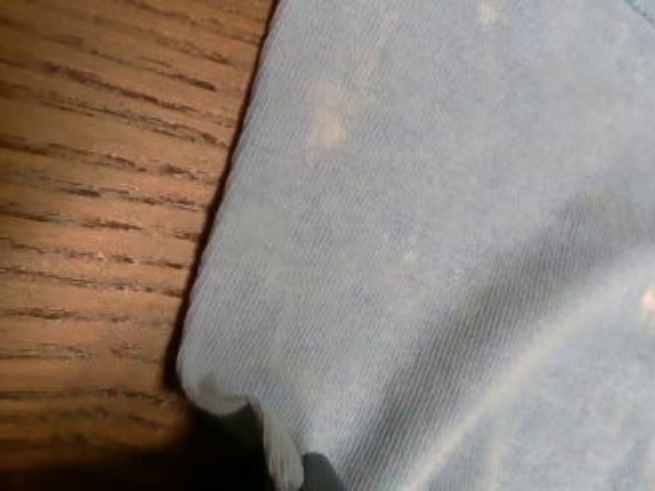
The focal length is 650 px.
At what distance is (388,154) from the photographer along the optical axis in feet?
0.338

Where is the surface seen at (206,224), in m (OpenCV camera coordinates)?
(-0.017, -0.003, 0.090)

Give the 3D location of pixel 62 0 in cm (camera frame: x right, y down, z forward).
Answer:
(-3.3, -3.0, 7.8)

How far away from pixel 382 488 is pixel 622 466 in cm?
6.0

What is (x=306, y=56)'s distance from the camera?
94mm

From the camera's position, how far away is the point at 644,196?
0.132m

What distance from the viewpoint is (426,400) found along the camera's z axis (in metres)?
0.107

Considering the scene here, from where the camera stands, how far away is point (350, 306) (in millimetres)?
102

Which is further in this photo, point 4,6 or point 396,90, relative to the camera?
point 396,90

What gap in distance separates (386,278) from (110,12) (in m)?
0.056

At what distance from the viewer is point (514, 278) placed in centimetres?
11.6

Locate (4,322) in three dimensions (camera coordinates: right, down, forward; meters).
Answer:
(-0.040, 0.010, 0.078)

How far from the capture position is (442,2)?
10.4 centimetres

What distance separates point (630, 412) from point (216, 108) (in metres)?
0.104

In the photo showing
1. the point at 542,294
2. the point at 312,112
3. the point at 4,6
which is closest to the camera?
the point at 4,6

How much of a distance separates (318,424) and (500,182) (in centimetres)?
5.2

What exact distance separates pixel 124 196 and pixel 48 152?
0.43 inches

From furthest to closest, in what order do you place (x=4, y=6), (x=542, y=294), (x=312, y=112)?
(x=542, y=294)
(x=312, y=112)
(x=4, y=6)

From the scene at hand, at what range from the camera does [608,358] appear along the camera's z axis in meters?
0.131

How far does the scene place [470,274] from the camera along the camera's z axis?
0.368 feet

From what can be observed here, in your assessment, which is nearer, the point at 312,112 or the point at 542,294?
the point at 312,112

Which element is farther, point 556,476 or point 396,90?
point 556,476
